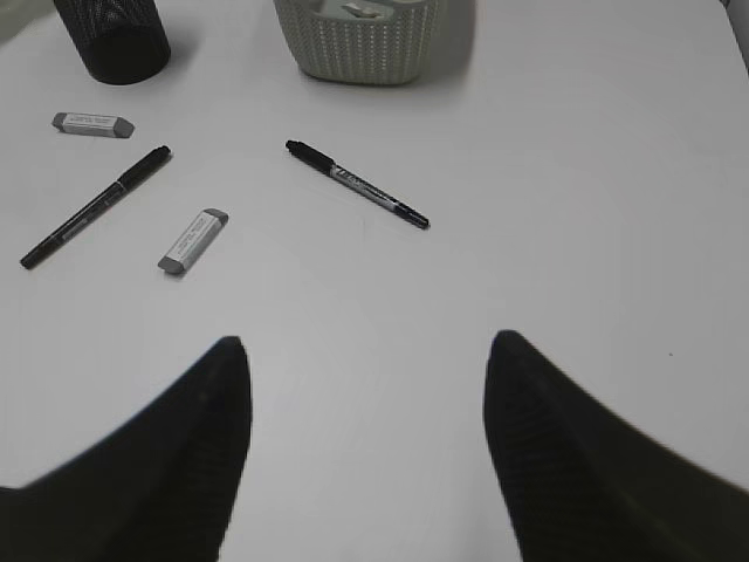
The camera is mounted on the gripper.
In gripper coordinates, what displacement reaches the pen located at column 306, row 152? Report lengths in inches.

Left: 1.8 inches, then down: 1.6 inches, then forward: 14.1 inches

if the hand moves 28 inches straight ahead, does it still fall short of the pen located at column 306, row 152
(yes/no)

No

